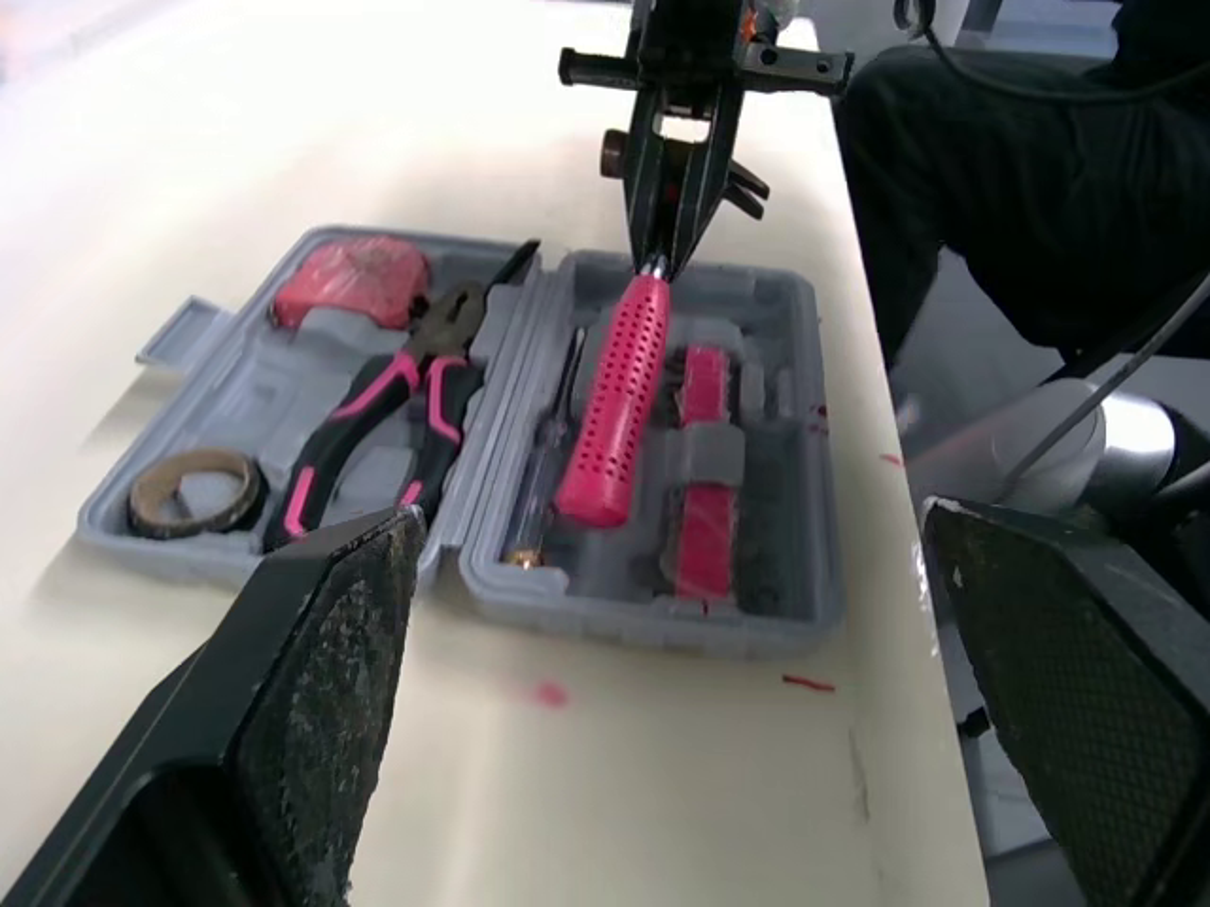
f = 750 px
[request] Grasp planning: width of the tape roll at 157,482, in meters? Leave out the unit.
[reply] 0.043
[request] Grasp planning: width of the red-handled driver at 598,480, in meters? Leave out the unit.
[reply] 0.021
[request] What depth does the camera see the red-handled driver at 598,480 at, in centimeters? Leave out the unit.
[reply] 22.2
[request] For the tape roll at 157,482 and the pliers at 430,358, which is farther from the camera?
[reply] pliers
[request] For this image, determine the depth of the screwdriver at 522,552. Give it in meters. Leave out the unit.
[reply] 0.234
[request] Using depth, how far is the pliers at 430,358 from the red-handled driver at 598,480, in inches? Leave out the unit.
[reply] 4.4
